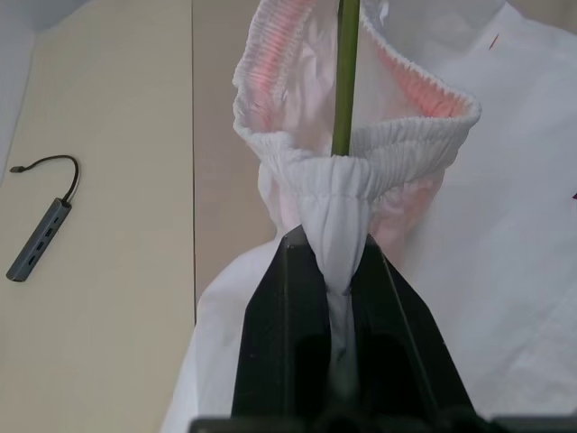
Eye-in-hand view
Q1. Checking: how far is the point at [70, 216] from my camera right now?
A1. Approximately 17.4 inches.

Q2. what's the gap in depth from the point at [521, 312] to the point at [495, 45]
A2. I'd say 3.0 inches.

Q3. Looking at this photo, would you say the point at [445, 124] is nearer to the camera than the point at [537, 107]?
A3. yes

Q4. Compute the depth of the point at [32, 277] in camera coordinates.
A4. Somewhere near 17.3 inches.

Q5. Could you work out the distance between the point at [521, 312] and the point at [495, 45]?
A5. Straight line: 8.0 inches.

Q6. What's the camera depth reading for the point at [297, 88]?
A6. Its depth is about 5.9 inches.

